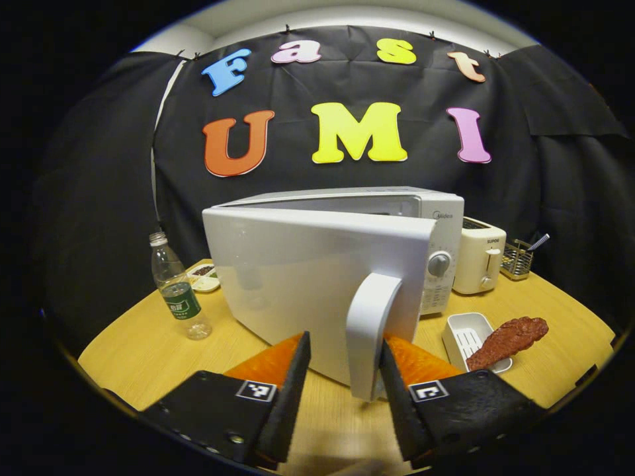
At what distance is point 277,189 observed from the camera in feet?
2.46

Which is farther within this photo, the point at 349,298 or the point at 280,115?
the point at 280,115

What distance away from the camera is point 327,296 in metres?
0.15

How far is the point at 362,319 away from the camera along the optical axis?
0.338 feet

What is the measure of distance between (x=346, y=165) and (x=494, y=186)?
2.074 feet

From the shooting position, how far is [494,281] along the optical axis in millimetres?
348

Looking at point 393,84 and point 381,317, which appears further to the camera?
point 393,84

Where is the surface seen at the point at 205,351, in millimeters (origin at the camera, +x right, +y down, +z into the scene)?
(-207, 221, 283)

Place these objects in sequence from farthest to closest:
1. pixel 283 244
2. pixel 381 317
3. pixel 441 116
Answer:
pixel 441 116, pixel 283 244, pixel 381 317

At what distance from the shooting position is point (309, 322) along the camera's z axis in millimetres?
180

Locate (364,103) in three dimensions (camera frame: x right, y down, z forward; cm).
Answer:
(16.2, -60.3, 65.7)

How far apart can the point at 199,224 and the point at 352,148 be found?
2.263ft

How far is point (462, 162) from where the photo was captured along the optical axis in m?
0.63

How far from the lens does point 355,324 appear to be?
10.5 centimetres

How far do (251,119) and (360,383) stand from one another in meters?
0.92

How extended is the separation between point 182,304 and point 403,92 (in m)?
1.04

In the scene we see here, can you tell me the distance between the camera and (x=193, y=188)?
2.424 feet
